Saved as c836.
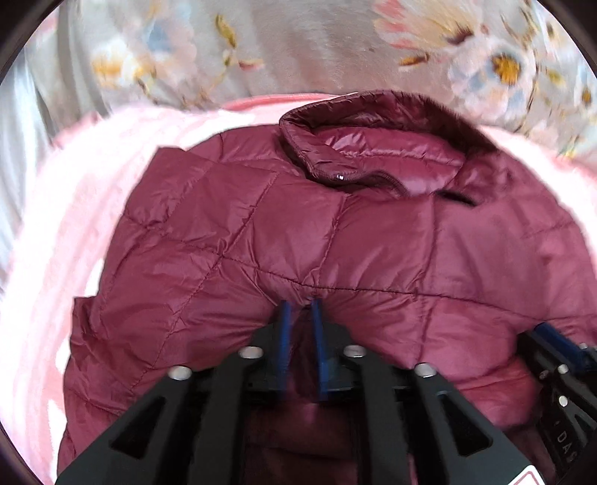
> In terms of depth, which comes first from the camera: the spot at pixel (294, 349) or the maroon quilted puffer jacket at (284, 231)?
the spot at pixel (294, 349)
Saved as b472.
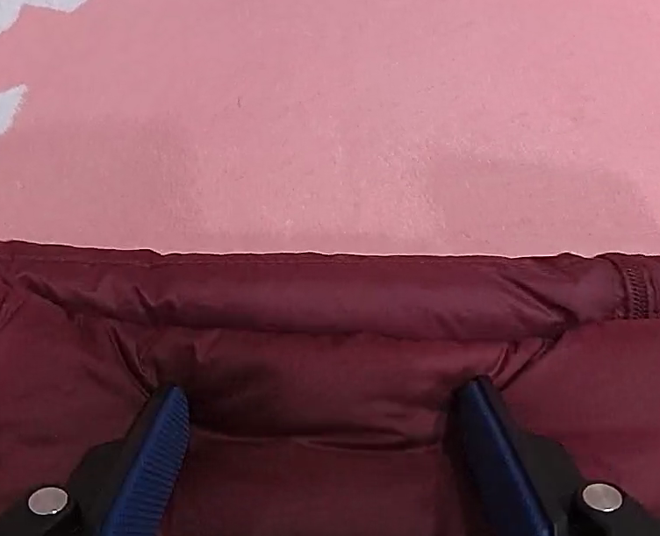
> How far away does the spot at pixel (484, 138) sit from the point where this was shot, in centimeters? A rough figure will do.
22 cm
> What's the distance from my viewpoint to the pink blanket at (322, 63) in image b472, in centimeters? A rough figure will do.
24 cm
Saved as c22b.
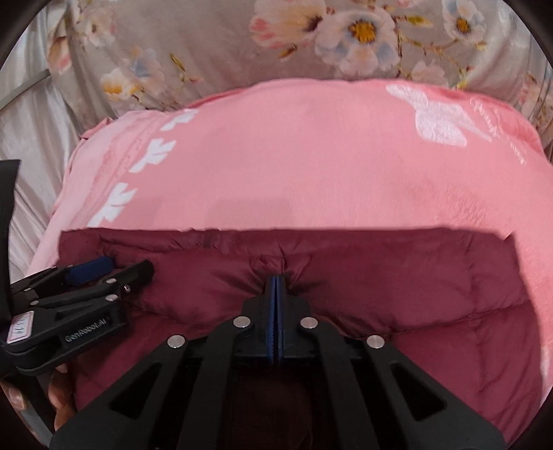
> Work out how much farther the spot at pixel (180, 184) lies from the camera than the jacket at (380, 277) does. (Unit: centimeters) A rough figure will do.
18 cm
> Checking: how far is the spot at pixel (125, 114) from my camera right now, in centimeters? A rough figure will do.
51 cm
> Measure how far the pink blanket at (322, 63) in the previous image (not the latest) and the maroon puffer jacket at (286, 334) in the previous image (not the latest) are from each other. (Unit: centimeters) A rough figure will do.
16 cm
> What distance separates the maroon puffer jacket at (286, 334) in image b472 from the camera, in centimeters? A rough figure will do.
12 cm
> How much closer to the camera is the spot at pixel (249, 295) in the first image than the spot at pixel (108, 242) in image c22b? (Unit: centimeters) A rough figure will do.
6 cm
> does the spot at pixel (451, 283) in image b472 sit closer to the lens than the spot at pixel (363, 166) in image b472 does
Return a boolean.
true
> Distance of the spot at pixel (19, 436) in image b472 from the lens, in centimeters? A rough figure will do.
11 cm
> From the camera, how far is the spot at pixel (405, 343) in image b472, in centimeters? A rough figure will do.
12 cm
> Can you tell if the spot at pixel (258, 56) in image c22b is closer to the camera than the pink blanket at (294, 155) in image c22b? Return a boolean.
false
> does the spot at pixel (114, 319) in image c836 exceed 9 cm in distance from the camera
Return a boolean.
true
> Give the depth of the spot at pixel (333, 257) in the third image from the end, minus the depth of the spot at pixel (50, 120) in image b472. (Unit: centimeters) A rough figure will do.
-9 cm
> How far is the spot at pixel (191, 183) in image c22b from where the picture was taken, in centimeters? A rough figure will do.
29 cm
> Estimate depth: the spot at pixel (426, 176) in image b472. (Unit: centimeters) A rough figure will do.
21 cm
